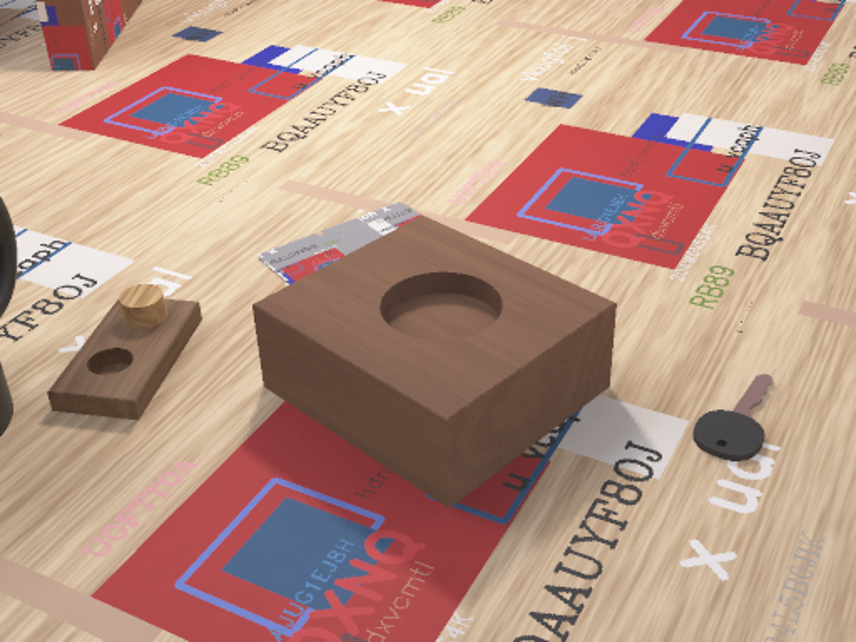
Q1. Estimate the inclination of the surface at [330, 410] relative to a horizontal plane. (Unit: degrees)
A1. 90

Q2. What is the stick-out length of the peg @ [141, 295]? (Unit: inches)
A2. 0.4

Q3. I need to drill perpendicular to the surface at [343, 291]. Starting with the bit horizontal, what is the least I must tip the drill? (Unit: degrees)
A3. 90

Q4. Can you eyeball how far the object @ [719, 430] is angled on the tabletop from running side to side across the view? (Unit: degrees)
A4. 56

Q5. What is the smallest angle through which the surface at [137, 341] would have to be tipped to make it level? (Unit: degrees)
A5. 0

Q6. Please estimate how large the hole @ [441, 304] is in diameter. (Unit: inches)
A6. 1.9

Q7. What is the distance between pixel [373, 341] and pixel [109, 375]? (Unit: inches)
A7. 4.5

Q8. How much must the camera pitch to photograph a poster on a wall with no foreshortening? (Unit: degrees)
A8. 35

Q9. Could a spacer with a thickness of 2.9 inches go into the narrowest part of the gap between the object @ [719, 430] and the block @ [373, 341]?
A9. no

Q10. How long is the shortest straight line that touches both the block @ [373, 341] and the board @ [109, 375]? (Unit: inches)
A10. 1.7

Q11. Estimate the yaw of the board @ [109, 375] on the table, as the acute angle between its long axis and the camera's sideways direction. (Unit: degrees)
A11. 79

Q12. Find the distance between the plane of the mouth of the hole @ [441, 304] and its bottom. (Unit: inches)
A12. 0.4

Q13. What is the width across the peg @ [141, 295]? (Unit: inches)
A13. 0.7

